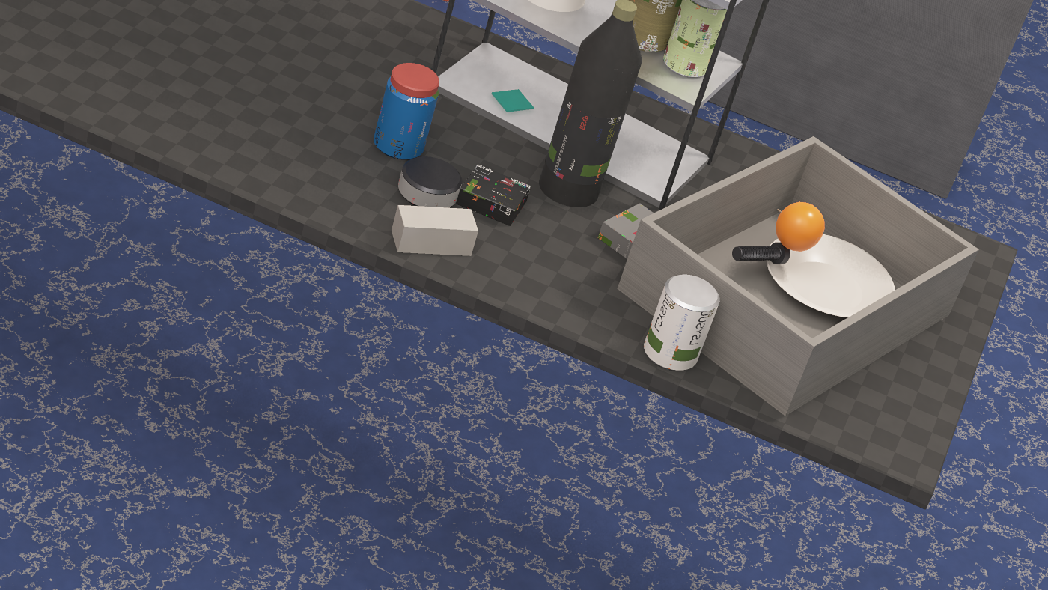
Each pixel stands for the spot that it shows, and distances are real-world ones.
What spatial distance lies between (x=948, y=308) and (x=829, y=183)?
0.251 m

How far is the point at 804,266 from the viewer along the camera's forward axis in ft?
10.780

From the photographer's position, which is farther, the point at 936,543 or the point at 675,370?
the point at 936,543

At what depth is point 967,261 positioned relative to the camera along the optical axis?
3214 millimetres

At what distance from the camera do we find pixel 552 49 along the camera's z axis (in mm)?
5133

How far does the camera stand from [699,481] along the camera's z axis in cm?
410.7

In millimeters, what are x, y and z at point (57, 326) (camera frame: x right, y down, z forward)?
(-810, 54, 4015)

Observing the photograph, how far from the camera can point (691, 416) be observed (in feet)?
13.921

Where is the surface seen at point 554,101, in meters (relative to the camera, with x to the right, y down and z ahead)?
(0.045, -0.289, 3.459)

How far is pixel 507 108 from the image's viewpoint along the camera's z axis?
11.177ft

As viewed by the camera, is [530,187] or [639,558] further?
[639,558]

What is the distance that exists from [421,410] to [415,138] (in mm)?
935

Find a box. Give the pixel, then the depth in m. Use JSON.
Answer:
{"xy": [493, 195], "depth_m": 3.201}

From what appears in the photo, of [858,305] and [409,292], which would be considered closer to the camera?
[858,305]

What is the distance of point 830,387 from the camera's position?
308.9cm

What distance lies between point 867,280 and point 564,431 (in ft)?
3.181

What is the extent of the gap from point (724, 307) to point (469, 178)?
1.397 ft

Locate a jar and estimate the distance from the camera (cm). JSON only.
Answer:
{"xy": [406, 111], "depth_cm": 320.6}

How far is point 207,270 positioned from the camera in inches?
166.69
